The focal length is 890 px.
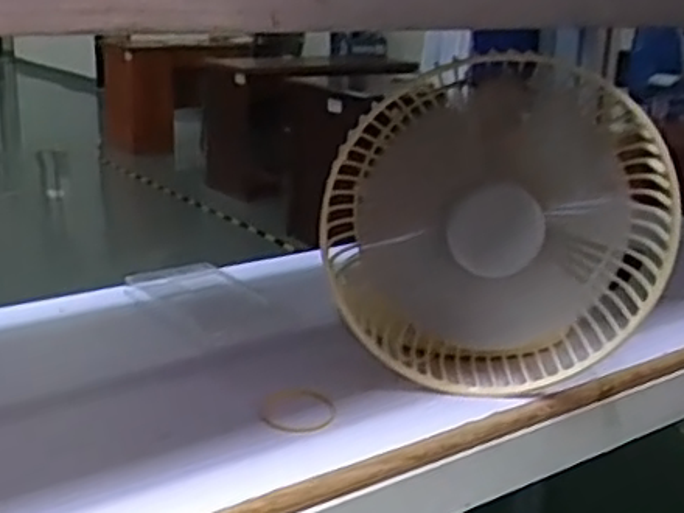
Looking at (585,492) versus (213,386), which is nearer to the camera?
(213,386)

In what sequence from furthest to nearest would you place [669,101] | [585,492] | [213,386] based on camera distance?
[669,101]
[585,492]
[213,386]

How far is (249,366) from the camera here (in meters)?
0.584

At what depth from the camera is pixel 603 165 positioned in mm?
519

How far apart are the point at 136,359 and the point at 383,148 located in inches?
9.05

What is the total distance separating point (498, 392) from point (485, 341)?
1.71 inches

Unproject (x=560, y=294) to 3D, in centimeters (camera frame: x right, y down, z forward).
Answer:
(13.6, 2.4, 56.0)

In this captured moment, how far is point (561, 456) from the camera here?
1.889ft

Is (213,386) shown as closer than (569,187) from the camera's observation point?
No

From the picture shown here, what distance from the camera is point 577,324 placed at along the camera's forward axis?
554 millimetres

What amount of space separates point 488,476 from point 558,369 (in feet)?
0.252

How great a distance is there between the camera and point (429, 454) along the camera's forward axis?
1.567 ft

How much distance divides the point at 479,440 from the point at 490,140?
0.173m

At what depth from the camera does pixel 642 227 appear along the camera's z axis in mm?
515

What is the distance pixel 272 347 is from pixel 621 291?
0.220 meters

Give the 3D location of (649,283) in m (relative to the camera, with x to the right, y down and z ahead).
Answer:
(0.176, 0.016, 0.515)

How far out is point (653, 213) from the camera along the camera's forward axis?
1.676 feet

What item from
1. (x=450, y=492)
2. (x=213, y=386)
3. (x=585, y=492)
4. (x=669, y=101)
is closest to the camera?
(x=450, y=492)

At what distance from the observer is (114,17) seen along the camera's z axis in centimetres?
32.1

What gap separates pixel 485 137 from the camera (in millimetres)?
525

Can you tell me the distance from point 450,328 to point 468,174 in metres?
0.097

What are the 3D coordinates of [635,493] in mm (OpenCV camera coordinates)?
(320, 259, 980)

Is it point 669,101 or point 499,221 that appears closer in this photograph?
point 499,221
